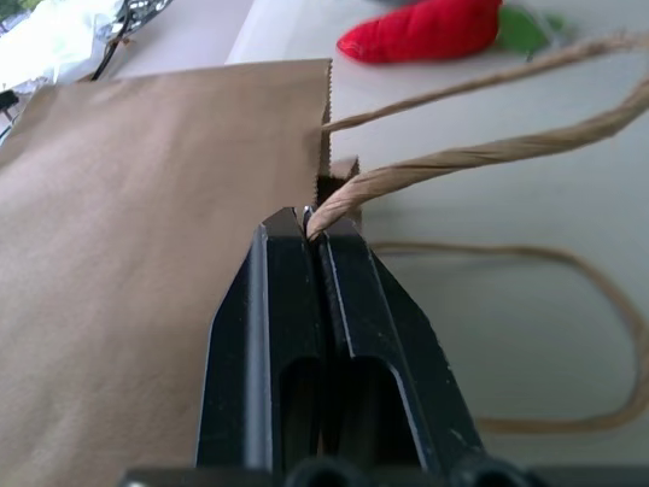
Q: What's the minimum gripper opening that fits around the red toy at (x=454, y=23) (centimeters)? No need to be exact.
A: Looks like 3 centimetres.
Q: How long is the red toy at (x=454, y=23) please (centimeters)? No need to be exact.
A: Roughly 8 centimetres.
Q: Tell me how far into the scene the red toy at (x=454, y=23) sits, measured from the camera. Measure in centimeters. No need to be exact.
A: It's about 25 centimetres away.
